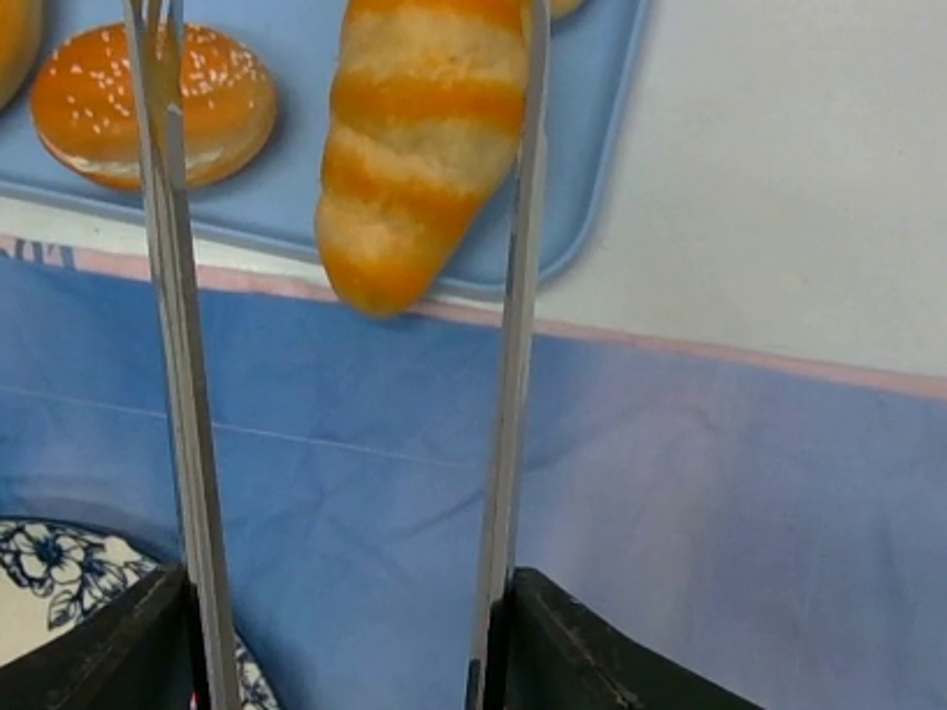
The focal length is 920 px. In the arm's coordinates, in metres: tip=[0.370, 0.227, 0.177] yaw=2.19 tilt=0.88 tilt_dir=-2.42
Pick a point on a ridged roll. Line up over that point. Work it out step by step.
Ridged roll: pixel (423, 112)
Where the gripper would land: (414, 525)
Error right in the image ≈ 0.007 m
Error up in the image ≈ 0.122 m
Image right, in the arm's axes = (cos(yaw), sin(yaw)) = (cos(2.19), sin(2.19)) = (-0.580, 0.814)
Image up, in the arm's axes = (-sin(yaw), cos(yaw)) = (-0.814, -0.580)
Move = error right × image right + error up × image up = 0.007 × (-0.580, 0.814) + 0.122 × (-0.814, -0.580) = (-0.103, -0.065) m
New position = tip + move = (0.370, 0.227) + (-0.103, -0.065) = (0.267, 0.162) m
Distance to move = √((-0.103)² + (-0.065)²) = 0.122 m
Lined up before the move (within 0.02 m)? 0.122 ≥ 0.02, so no
